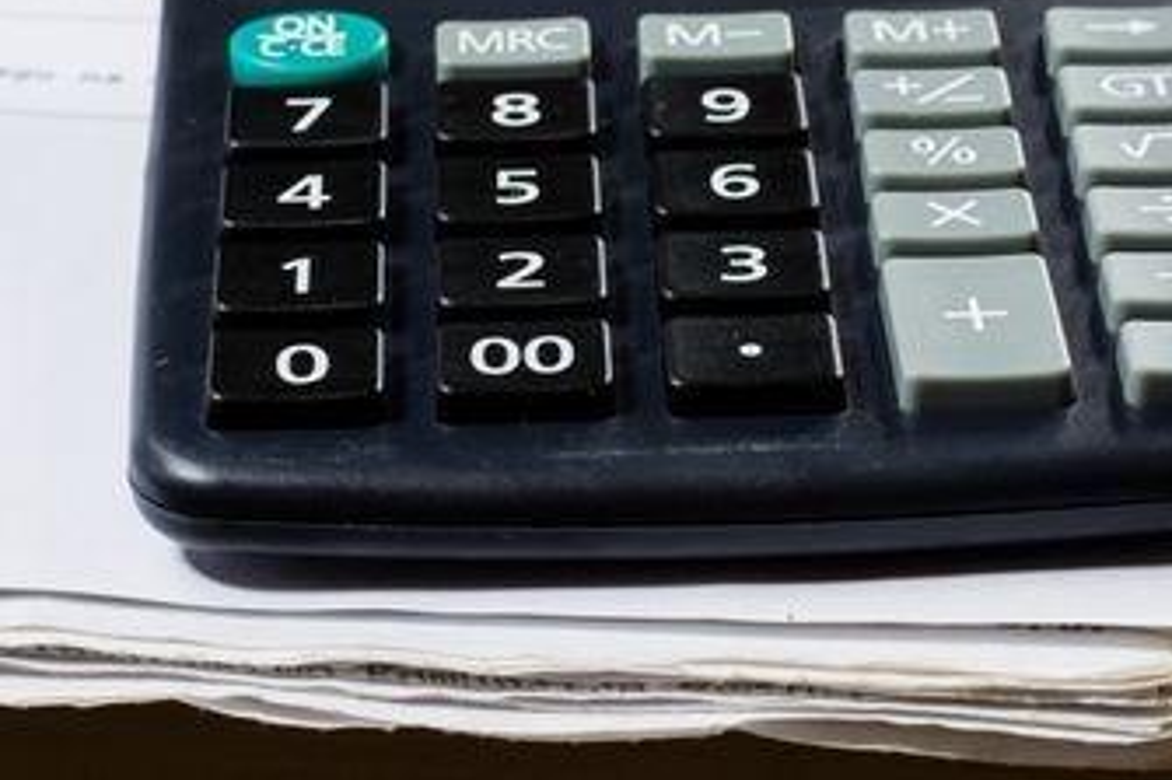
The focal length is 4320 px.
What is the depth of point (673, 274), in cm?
44.5
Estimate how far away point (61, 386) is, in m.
0.46
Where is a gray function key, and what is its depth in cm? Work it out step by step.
Pixel: (974, 334)
Edges: (883, 299), (1068, 369)
Size in pixels = sqrt((1068 - 883)^2 + (369 - 299)^2) = 198 px
True size ≈ 2.0 cm
Depth = focal length * true size / size in pixels = 4320 * 2.0 / 198 = 43.6 cm
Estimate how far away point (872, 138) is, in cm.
46.0
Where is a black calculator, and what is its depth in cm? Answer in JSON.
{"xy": [718, 141], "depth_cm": 46.1}
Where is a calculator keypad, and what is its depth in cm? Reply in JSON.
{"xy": [746, 229], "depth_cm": 45.2}
